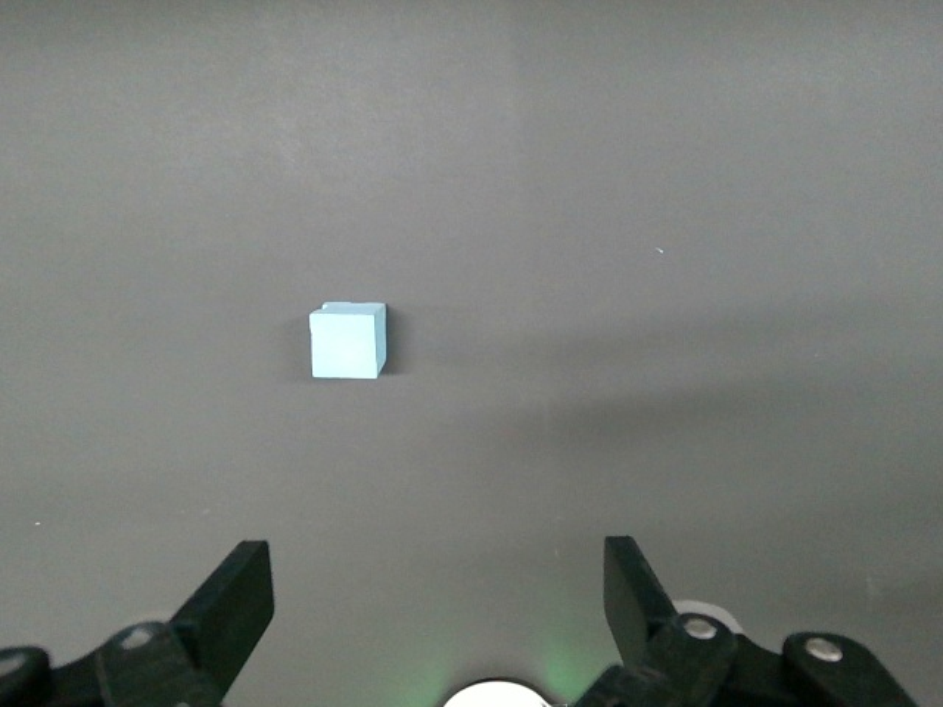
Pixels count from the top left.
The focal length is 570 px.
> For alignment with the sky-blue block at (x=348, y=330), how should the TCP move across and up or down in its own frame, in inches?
In the end effector's frame, pointing the fingers straight at the sky-blue block at (x=348, y=330) calls for a shift of 4.0 in left and 2.3 in up.
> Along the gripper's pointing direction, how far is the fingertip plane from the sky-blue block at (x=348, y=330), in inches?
Estimated 13.6 in.
